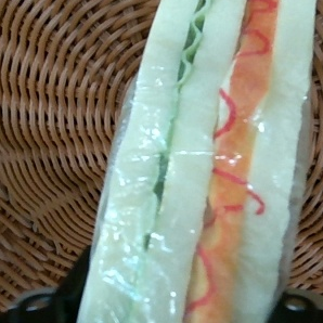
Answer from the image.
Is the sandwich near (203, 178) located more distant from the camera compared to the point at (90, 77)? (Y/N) N.
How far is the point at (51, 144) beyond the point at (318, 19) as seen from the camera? 5.4 cm.
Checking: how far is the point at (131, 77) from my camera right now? 18.9 cm.
